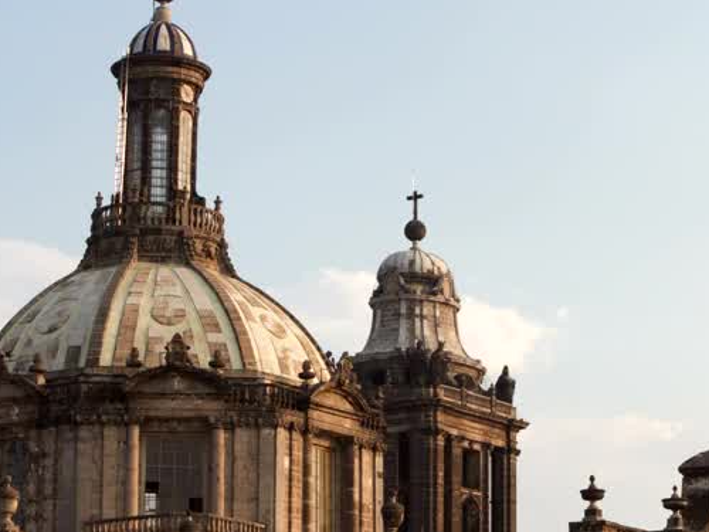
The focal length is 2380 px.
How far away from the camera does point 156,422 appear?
2082 inches

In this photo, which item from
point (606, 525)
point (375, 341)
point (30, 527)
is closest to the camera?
point (606, 525)

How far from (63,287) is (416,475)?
17.7 m

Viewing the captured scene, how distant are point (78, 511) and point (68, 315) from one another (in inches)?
199

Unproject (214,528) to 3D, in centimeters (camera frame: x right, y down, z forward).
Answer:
(-296, 557, 5070)

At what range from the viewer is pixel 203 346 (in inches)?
2125

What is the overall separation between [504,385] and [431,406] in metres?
4.98

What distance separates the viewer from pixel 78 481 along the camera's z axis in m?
52.4

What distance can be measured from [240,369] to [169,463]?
2693mm

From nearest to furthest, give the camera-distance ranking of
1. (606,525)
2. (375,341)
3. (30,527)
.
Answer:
(606,525) → (30,527) → (375,341)

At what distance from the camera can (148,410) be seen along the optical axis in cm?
5269

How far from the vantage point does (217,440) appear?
52.8 meters

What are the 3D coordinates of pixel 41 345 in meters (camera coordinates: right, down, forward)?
(-7.10, 1.81, 54.59)

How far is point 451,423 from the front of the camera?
72.7 m

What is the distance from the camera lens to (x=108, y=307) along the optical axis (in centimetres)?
5471

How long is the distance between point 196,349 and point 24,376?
3.84 m

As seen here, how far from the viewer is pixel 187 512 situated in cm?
5209

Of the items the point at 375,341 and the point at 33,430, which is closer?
the point at 33,430

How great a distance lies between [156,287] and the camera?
55223mm

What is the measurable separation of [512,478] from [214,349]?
76.1ft

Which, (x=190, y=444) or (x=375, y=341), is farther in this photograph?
(x=375, y=341)

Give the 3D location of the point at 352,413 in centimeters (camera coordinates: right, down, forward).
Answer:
(-5, 348, 5625)

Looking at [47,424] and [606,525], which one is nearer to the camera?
[606,525]
